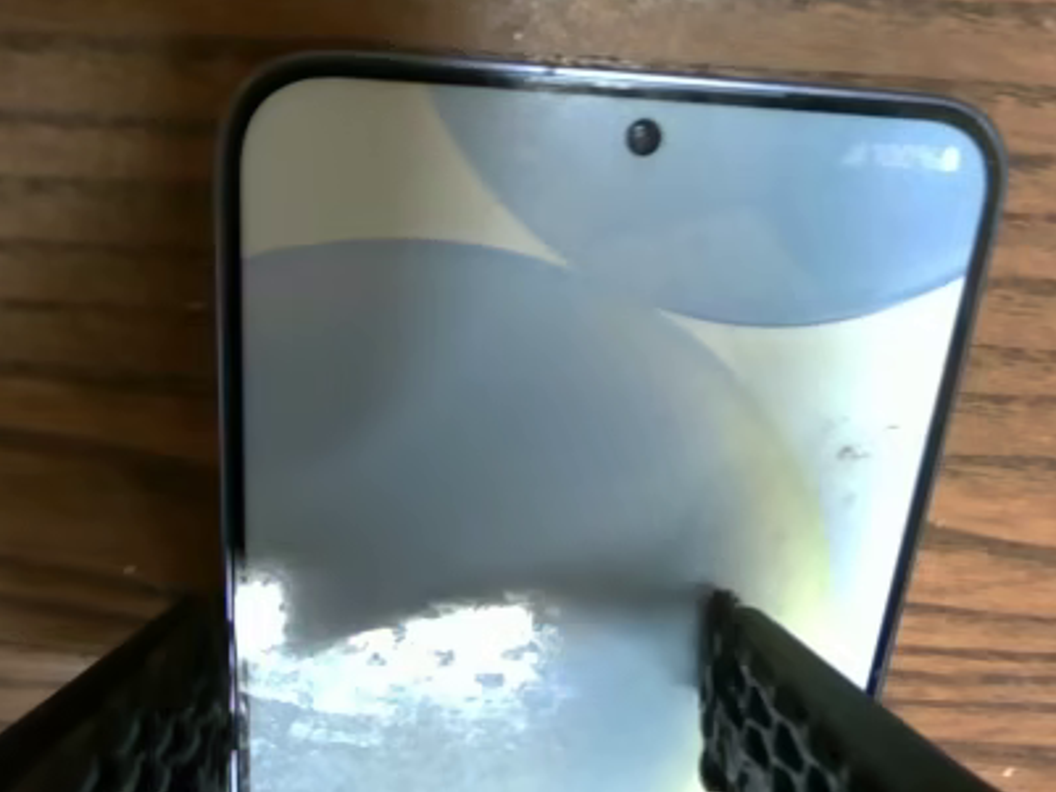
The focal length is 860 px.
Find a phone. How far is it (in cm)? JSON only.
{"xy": [601, 285], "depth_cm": 8.9}
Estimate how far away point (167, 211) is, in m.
0.083
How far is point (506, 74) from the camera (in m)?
0.083
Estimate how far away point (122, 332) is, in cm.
8.6
